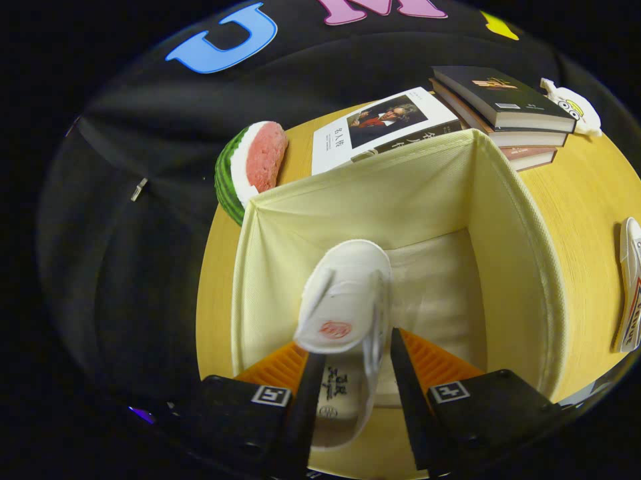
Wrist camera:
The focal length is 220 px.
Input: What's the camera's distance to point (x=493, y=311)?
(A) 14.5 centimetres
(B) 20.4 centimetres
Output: (A)
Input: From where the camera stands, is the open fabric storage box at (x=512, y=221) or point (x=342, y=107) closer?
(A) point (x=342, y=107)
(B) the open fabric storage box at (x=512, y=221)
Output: (B)
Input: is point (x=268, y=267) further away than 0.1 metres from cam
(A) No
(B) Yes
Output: (B)
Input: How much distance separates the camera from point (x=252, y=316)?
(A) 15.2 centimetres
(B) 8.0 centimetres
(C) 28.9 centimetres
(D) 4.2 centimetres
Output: (A)
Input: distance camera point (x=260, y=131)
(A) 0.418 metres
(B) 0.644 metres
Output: (A)
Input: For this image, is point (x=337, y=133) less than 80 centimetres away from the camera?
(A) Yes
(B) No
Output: (A)
